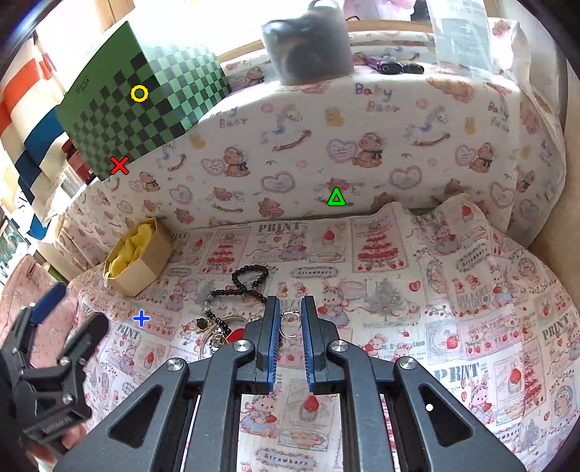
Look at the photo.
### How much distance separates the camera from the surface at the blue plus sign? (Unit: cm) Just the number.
22.1

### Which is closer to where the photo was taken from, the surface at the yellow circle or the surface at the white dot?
surface at the white dot

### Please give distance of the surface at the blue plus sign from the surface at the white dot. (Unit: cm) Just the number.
29.1

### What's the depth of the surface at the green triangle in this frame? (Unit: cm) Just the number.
23.3

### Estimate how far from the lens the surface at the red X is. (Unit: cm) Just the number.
19.2

